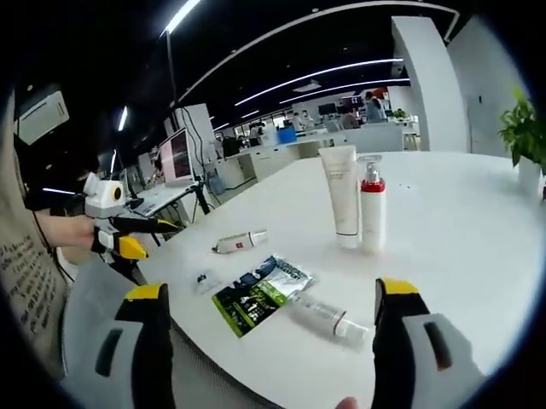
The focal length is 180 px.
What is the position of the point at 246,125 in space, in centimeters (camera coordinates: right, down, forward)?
(-78.4, -252.8, 538.3)

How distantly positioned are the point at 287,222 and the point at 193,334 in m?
0.351

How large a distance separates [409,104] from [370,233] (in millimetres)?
6268

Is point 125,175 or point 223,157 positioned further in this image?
point 223,157

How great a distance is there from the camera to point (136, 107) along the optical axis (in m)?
0.600

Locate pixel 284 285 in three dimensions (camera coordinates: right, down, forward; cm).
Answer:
(2.1, 13.4, 27.0)

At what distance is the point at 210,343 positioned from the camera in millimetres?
190

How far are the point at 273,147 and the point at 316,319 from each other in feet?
9.387

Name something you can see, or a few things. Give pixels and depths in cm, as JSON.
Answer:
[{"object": "tube", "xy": [342, 195], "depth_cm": 27.6}, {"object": "packet", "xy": [205, 279], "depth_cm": 33.4}]

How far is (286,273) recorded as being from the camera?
0.295 metres

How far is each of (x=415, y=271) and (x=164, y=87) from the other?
82.6 centimetres

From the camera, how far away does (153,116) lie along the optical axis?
1.769 ft

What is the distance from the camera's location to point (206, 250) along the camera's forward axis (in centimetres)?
44.4

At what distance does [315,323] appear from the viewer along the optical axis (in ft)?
0.594

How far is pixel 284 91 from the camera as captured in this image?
501.0cm

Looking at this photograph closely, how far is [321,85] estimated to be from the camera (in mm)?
4734

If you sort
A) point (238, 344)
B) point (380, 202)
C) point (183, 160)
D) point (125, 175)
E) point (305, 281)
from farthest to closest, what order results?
point (125, 175), point (183, 160), point (305, 281), point (380, 202), point (238, 344)

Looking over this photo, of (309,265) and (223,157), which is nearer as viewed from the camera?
(309,265)
